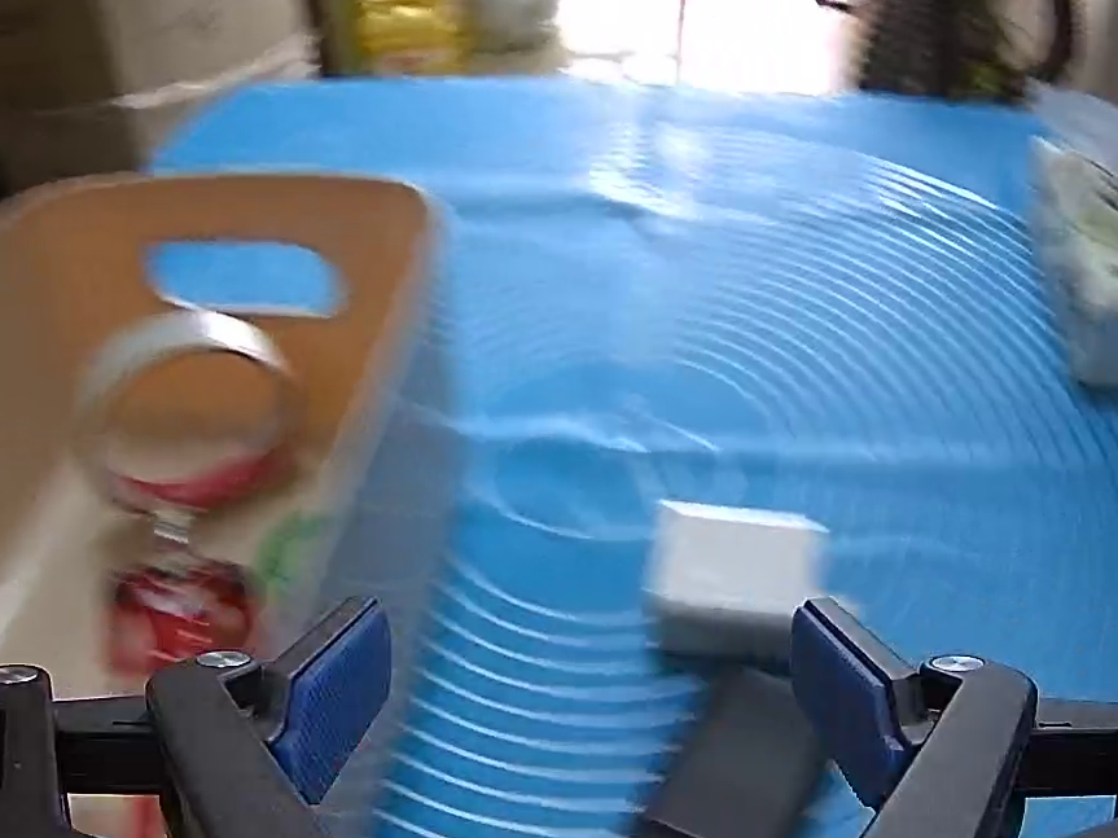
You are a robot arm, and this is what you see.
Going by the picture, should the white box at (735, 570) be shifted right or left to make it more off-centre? right
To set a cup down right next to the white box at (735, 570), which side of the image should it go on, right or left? right
